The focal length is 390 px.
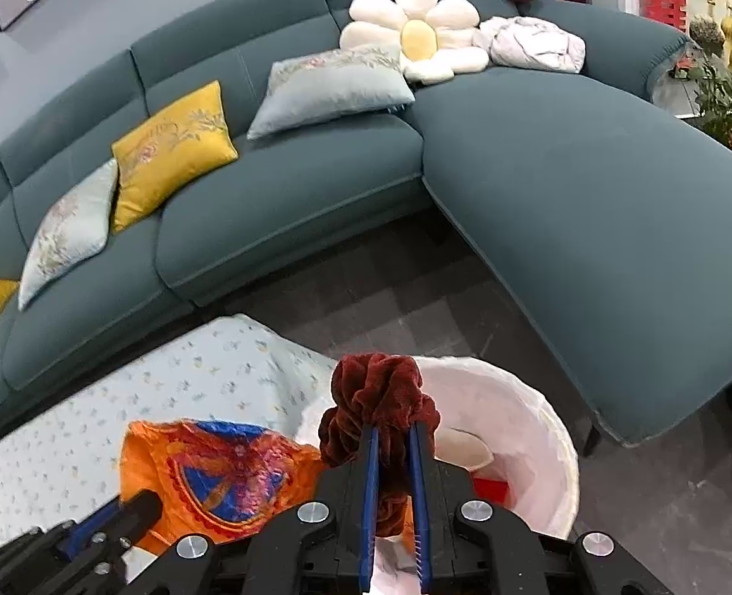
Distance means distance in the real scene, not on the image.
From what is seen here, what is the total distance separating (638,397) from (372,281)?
2.709 ft

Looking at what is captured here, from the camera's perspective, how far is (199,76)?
1.118m

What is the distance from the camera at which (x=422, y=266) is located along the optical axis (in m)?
1.130

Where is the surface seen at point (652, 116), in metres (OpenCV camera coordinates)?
(0.702, -0.488, 0.718)

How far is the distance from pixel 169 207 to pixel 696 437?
55.81 inches

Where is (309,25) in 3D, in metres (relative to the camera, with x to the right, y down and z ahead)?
(-0.216, -0.975, 1.142)

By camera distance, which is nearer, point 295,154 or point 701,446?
point 701,446

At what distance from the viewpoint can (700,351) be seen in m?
0.377

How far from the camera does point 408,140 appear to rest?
0.890 m

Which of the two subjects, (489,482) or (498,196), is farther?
(498,196)

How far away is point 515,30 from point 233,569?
1.513 meters

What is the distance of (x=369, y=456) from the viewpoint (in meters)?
0.098

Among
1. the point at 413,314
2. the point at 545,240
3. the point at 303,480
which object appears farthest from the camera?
the point at 413,314

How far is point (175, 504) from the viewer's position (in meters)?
0.161

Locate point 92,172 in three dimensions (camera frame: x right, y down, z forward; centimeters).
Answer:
(-98.5, -47.4, 110.7)

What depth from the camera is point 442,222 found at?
1.236m

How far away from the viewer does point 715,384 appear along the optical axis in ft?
1.255

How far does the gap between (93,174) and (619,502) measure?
1.722 m

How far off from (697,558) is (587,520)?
0.285 metres

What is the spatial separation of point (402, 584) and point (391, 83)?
3.287 ft

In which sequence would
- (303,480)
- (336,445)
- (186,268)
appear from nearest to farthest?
(336,445) → (303,480) → (186,268)

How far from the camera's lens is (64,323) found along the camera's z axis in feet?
2.741

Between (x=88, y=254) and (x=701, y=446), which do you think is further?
(x=88, y=254)
